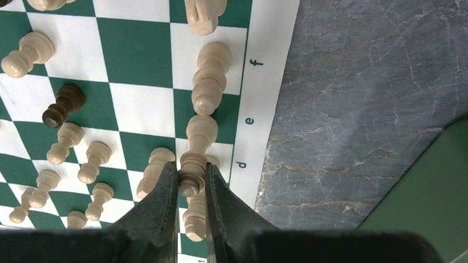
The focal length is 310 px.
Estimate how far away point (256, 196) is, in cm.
22.1
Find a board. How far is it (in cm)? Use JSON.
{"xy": [128, 47], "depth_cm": 15.8}
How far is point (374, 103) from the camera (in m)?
0.160
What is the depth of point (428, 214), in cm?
15.8
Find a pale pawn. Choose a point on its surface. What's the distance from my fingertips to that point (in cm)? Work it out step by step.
Where the fingertips would meet: at (193, 170), depth: about 14.9 cm
Pale pawn: at (37, 49), depth: about 15.6 cm
Forward = object depth - fingertip depth = 15.6 - 14.9 = 0.7 cm
Right of the fingertips: about -7.9 cm
Down from the fingertips: about -6.1 cm
Total distance = sqrt(forward^2 + right^2 + down^2) = sqrt(0.7^2 + (-7.9)^2 + (-6.1)^2) = 10.0 cm
